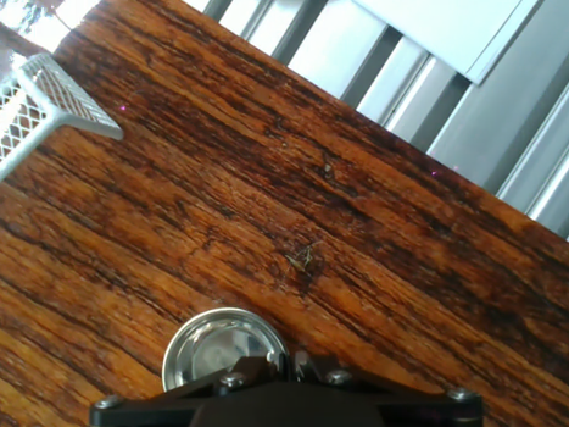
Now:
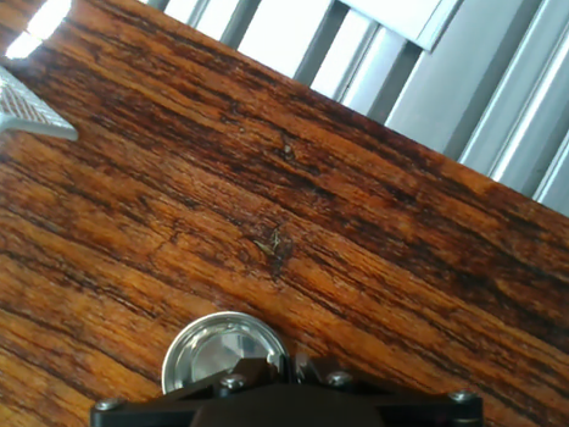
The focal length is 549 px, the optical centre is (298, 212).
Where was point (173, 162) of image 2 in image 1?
[213, 171]
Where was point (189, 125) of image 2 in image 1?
[233, 135]
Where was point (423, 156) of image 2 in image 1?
[462, 188]
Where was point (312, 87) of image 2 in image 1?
[358, 109]
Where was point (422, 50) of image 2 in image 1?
[470, 83]
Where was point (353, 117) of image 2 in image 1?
[396, 143]
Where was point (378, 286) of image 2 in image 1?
[405, 313]
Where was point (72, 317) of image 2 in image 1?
[99, 314]
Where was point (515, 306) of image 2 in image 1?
[541, 347]
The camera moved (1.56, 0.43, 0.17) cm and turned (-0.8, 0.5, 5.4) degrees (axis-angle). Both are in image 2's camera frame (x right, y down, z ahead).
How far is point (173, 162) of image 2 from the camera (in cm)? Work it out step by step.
Same point in image 1: (213, 171)
Lens distortion: small
With the camera's turn undone = (213, 171) rotated by (0.8, -0.5, -5.4) degrees = (204, 172)
Shift in x = 204 - 173 = 31 px
Pixels from centre = 204 - 298 = -94 px
Depth = (focal length * move right - pixels from centre * move ahead) / shift = (549 * 1.56 - (-94) * 0.17) / 31 = (856.44 - (-15.98)) / 31 = 872.42 / 31 = 28.1 cm
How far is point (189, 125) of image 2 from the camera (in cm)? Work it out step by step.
Same point in image 1: (233, 135)
Lens distortion: small
With the camera's turn undone = (233, 135) rotated by (0.8, -0.5, -5.4) degrees = (221, 134)
Shift in x = 221 - 189 = 32 px
Pixels from centre = 221 - 298 = -77 px
Depth = (focal length * move right - pixels from centre * move ahead) / shift = (549 * 1.56 - (-77) * 0.17) / 32 = (856.44 - (-13.09)) / 32 = 869.53 / 32 = 27.2 cm
